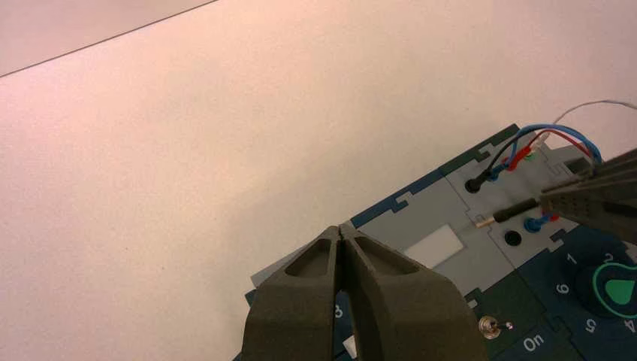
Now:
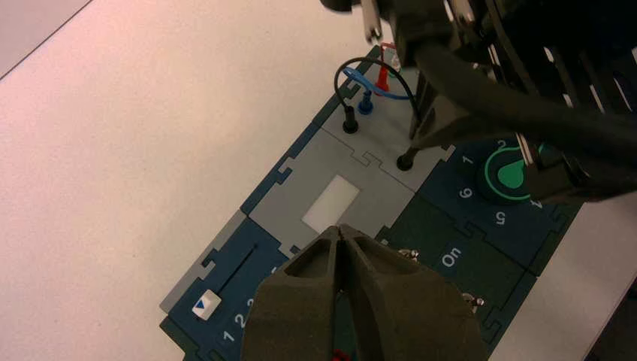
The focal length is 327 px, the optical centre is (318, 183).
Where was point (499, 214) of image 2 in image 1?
[589, 321]
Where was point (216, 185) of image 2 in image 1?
[311, 186]
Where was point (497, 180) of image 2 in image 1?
[603, 290]
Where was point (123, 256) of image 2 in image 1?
[205, 216]
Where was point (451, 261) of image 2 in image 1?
[531, 346]
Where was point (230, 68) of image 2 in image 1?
[357, 88]
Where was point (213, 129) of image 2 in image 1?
[324, 136]
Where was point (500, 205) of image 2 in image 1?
[593, 314]
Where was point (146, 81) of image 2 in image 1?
[279, 71]
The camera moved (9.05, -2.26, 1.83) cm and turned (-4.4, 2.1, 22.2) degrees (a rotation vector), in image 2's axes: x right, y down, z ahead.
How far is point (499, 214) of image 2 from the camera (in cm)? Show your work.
In image 1: (589, 321)
Lens distortion: small
With the camera's turn undone = (589, 321) rotated by (4.4, -2.1, -22.2) degrees = (591, 185)
Disparity in x = 591 − 499 = 92 px
Pixels from centre = 591 − 318 = 273 px
Depth = (focal length × move right − pixels from centre × move ahead) ÷ disparity = (327 × 9.05 − 273 × 1.83) ÷ 92 = (2959.35 − 499.59) ÷ 92 = 2459.76 ÷ 92 = 26.7 cm
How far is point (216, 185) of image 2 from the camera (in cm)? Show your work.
In image 1: (311, 186)
Lens distortion: small
With the camera's turn undone = (311, 186) rotated by (4.4, -2.1, -22.2) degrees = (296, 166)
Disparity in x = 296 − 216 = 80 px
Pixels from centre = 296 − 318 = -22 px
Depth = (focal length × move right − pixels from centre × move ahead) ÷ disparity = (327 × 9.05 − (-22) × 1.83) ÷ 80 = (2959.35 − (-40.26)) ÷ 80 = 2999.61 ÷ 80 = 37.5 cm
